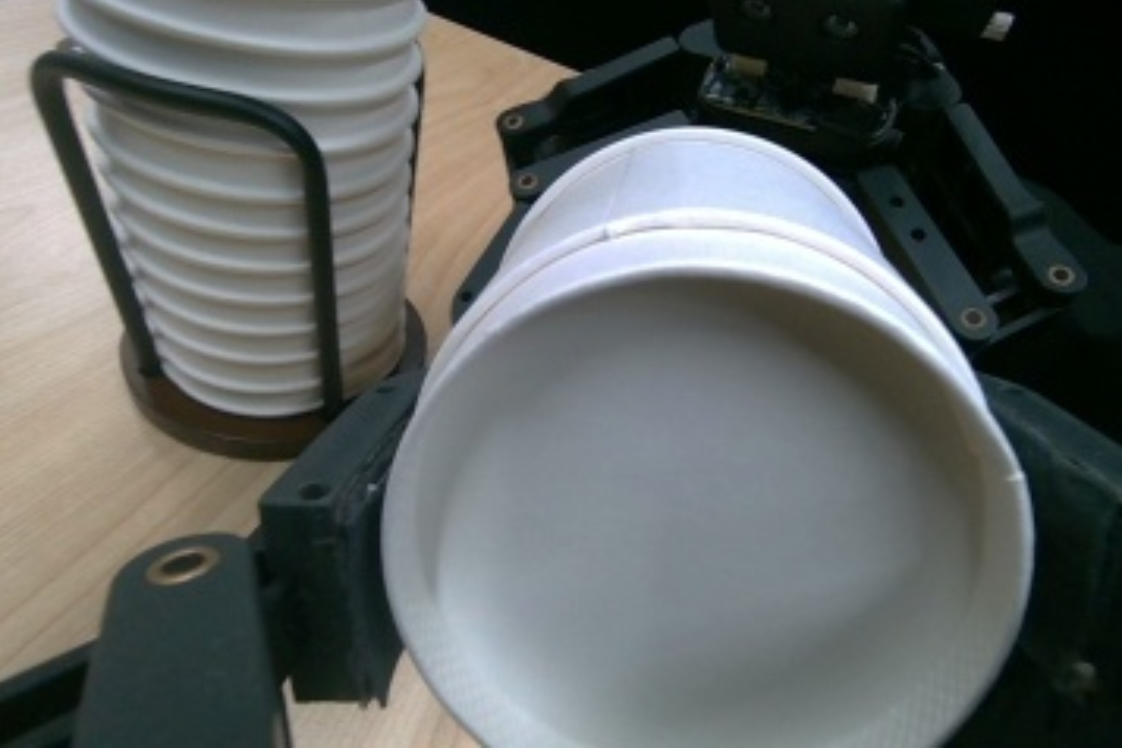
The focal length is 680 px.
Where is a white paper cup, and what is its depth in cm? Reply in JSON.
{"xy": [705, 535], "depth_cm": 7.0}
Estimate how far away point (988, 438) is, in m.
0.063
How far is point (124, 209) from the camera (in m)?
0.193
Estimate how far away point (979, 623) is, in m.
0.069
